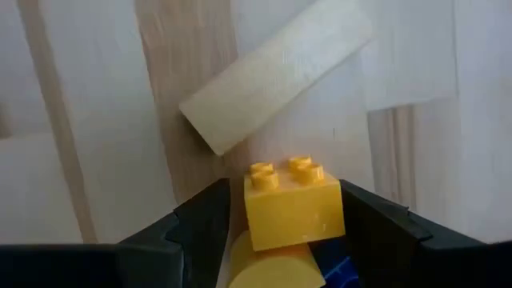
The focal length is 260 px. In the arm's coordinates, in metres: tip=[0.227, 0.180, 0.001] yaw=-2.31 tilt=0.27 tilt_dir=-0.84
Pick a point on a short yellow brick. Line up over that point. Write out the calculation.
Short yellow brick: at (292, 210)
Spot straight below the gripper: (285, 189)
Gap right in the picture ≈ -0.001 m
Gap up in the picture ≈ 0.001 m
Picture right, in the arm's axes = (cos(yaw), sin(yaw)) = (cos(-2.31), sin(-2.31)) = (-0.674, -0.739)
Picture up, in the arm's axes = (-sin(yaw), cos(yaw)) = (0.739, -0.674)
Move = gap right × picture right + gap up × picture up = -0.001 × (-0.674, -0.739) + 0.001 × (0.739, -0.674) = (0.001, 0.000) m
New position = tip + move = (0.227, 0.180) + (0.001, 0.000) = (0.228, 0.180) m
Distance to move = √(0.001² + 0.000²) = 0.001 m
Lined up before the move (within 0.02 m)? 0.001 < 0.02, so yes
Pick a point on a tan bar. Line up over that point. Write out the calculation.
Tan bar: at (275, 72)
Spot straight below the gripper: (285, 189)
Gap right in the picture ≈ -0.005 m
Gap up in the picture ≈ 0.047 m
Picture right, in the arm's axes = (cos(yaw), sin(yaw)) = (cos(-2.31), sin(-2.31)) = (-0.674, -0.739)
Picture up, in the arm's axes = (-sin(yaw), cos(yaw)) = (0.739, -0.674)
Move = gap right × picture right + gap up × picture up = -0.005 × (-0.674, -0.739) + 0.047 × (0.739, -0.674) = (0.038, -0.028) m
New position = tip + move = (0.227, 0.180) + (0.038, -0.028) = (0.265, 0.152) m
Distance to move = √(0.038² + (-0.028)²) = 0.047 m
Lined up before the move (within 0.02 m)? 0.047 ≥ 0.02, so no
